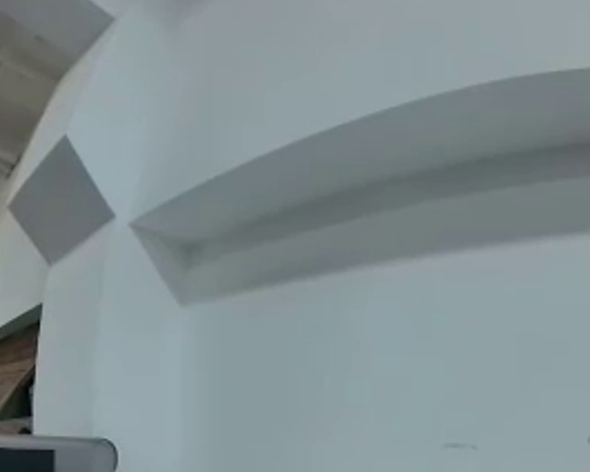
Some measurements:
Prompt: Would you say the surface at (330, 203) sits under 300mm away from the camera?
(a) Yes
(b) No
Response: b

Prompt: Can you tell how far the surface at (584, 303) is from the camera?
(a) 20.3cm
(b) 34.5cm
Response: b

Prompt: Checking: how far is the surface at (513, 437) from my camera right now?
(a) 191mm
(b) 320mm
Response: b

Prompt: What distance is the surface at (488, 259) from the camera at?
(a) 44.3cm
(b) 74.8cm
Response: a

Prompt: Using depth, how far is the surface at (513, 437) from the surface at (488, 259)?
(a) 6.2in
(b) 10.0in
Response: b

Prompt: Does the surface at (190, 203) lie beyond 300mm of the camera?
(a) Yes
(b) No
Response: a

